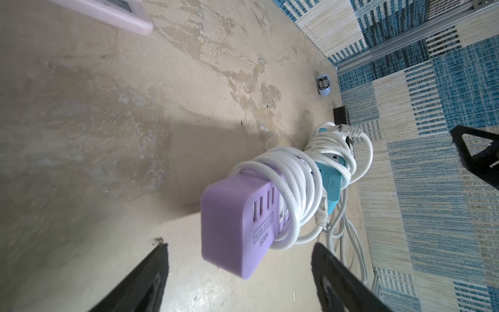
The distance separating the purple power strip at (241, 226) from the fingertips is 1.4 cm.
